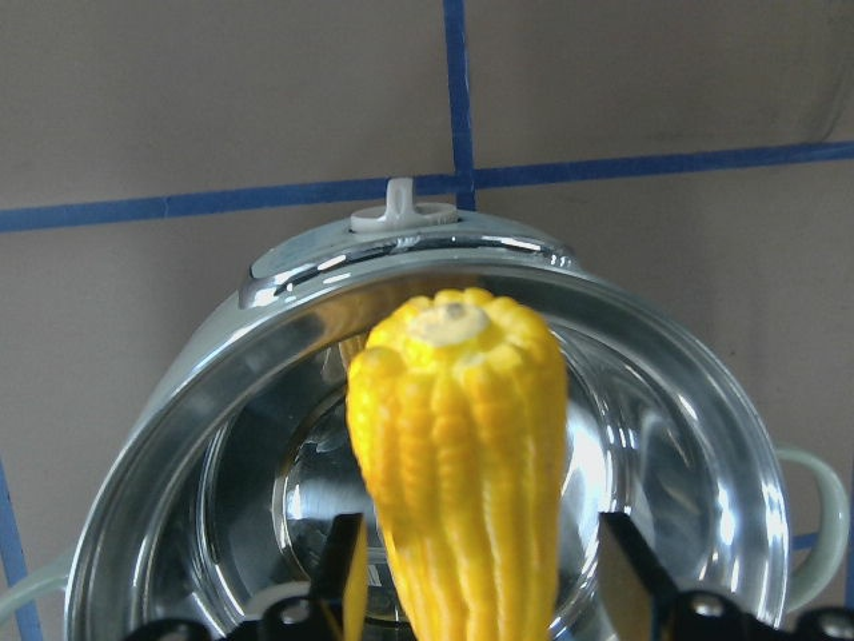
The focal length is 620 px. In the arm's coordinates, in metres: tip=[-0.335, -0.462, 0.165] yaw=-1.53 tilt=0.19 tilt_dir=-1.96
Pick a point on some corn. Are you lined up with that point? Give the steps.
Corn: at (458, 381)
Going straight down, the gripper lands at: (474, 535)
Error right in the image ≈ -0.004 m
Error up in the image ≈ 0.042 m
Image right, in the arm's axes = (cos(yaw), sin(yaw)) = (cos(-1.53), sin(-1.53)) = (0.041, -0.999)
Image up, in the arm's axes = (-sin(yaw), cos(yaw)) = (0.999, 0.041)
Move = error right * image right + error up * image up = -0.004 * (0.041, -0.999) + 0.042 * (0.999, 0.041) = (0.042, 0.006) m
Target = tip + move = (-0.335, -0.462) + (0.042, 0.006) = (-0.293, -0.456) m
Distance to move = sqrt(0.042^2 + 0.006^2) = 0.042 m
Lined up (within 0.02 m)? 0.042 >= 0.02, so no
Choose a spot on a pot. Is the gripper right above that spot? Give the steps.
Pot: at (227, 486)
Going straight down, the gripper lands at: (474, 535)
Error right in the image ≈ -0.081 m
Error up in the image ≈ -0.029 m, after correcting for the viewing angle (in raw pixels, the point is above the landing spot)
Image right, in the arm's axes = (cos(yaw), sin(yaw)) = (cos(-1.53), sin(-1.53)) = (0.041, -0.999)
Image up, in the arm's axes = (-sin(yaw), cos(yaw)) = (0.999, 0.041)
Move = error right * image right + error up * image up = -0.081 * (0.041, -0.999) + (-0.029) * (0.999, 0.041) = (-0.032, 0.080) m
Target = tip + move = (-0.335, -0.462) + (-0.032, 0.080) = (-0.367, -0.382) m
Distance to move = sqrt((-0.032)^2 + 0.080^2) = 0.086 m
Lined up (within 0.02 m)? 0.086 >= 0.02, so no
